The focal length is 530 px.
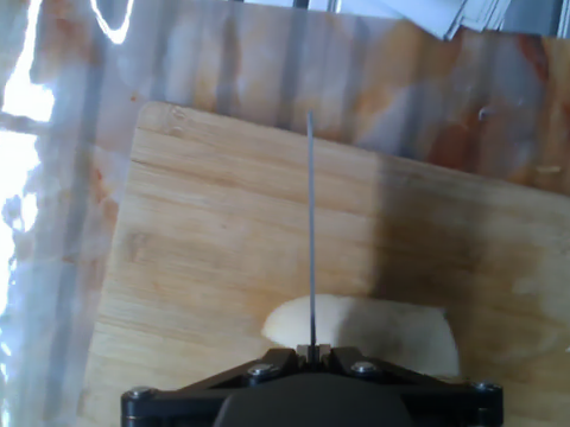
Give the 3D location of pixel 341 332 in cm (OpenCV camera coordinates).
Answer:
(3.3, 6.9, 30.9)

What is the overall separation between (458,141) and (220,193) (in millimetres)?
151

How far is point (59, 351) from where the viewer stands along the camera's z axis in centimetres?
35.4

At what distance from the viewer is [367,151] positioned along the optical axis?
320mm

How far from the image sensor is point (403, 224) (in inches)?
12.54

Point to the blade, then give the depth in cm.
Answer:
(311, 225), 31.4 cm

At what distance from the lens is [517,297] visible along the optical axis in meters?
0.315

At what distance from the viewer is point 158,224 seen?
32.9 centimetres

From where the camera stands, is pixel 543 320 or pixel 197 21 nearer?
pixel 543 320

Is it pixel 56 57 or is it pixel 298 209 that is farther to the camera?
pixel 56 57

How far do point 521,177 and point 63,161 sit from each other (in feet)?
0.941

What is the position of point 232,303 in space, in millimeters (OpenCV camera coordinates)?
(-32, 54, 328)

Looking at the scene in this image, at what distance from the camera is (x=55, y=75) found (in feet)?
1.129

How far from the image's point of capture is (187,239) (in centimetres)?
32.8

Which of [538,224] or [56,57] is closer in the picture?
[538,224]

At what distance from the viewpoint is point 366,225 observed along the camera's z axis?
1.051 ft

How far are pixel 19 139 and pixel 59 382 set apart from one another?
15.6 cm

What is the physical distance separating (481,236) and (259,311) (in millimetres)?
141
